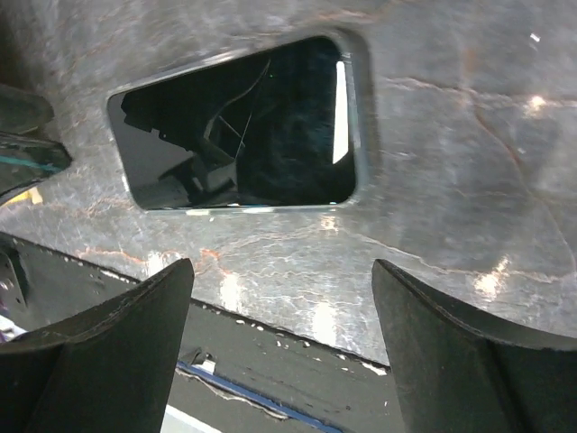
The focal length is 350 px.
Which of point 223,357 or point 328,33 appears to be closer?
point 328,33

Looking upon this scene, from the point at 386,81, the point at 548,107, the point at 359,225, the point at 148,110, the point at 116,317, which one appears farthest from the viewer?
the point at 148,110

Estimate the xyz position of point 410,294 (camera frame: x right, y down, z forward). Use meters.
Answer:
(0.036, 0.022, 0.102)

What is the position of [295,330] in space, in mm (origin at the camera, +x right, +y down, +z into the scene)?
(5, 67, 209)

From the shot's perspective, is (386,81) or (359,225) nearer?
(386,81)

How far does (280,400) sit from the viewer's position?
23.4 cm

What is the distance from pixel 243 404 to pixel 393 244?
168 mm

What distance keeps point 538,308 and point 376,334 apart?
2.90 inches

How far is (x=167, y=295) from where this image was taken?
0.375 feet

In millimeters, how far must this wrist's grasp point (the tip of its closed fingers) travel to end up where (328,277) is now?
45

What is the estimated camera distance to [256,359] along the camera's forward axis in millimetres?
232

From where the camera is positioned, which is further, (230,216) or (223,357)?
(223,357)

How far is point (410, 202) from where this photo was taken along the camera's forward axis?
153 millimetres

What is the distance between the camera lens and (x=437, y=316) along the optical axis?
3.35 inches

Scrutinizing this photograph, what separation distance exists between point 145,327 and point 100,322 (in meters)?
0.02

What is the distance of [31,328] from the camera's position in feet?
1.21

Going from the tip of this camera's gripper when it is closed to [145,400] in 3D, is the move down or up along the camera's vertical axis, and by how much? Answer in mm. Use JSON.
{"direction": "down", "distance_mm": 30}

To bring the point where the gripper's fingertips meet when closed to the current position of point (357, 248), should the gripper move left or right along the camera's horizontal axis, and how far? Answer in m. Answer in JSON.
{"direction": "right", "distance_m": 0.036}

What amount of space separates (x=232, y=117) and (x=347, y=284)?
0.10 metres

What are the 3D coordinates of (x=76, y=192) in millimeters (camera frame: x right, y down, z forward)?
(-157, -18, 261)

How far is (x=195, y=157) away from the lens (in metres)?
0.18

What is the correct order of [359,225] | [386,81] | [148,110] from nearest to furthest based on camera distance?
[386,81] → [359,225] → [148,110]

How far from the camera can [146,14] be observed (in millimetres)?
180

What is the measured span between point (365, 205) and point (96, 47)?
17.9cm

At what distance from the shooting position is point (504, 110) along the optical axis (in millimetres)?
126

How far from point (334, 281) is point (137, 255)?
0.15 meters

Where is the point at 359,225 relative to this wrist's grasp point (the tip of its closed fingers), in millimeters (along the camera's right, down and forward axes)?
(36, -17, 18)
